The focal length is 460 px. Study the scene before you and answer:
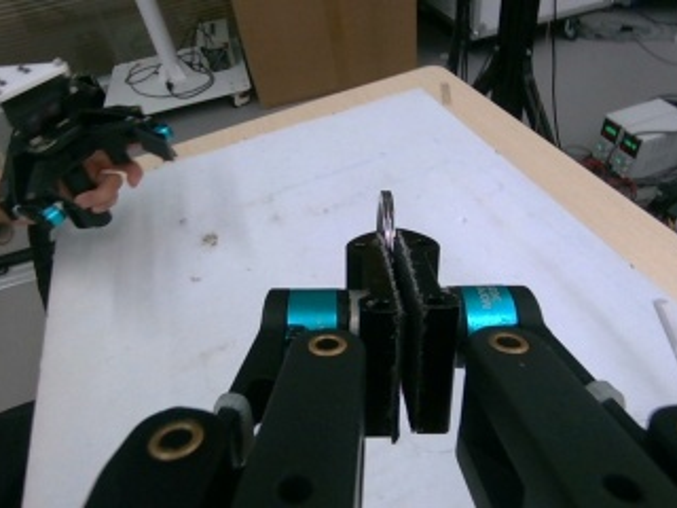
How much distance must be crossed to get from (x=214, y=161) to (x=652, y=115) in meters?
1.41

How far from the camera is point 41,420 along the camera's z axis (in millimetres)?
365

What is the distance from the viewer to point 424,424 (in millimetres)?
87

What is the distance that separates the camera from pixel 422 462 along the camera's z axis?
0.991 ft

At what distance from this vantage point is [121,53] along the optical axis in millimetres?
2412

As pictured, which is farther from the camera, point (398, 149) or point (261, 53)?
point (261, 53)

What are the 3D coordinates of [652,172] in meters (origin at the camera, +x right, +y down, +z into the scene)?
(0.987, -0.256, 1.430)

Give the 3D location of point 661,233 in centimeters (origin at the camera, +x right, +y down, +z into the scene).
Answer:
(30.7, -1.9, 43.3)

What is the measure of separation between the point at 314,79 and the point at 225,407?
2.10 meters

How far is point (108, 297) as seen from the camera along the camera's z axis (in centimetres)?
45.1

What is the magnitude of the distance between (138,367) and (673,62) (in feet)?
7.45

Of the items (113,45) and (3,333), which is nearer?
(3,333)

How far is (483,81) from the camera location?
1509 mm

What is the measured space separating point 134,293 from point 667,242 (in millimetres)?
509

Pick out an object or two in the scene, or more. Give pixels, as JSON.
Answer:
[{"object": "thin metal ring", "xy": [383, 219]}]

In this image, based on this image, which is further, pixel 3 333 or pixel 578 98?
pixel 578 98

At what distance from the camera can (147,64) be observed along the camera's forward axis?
2.38 m

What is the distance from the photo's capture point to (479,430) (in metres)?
0.07
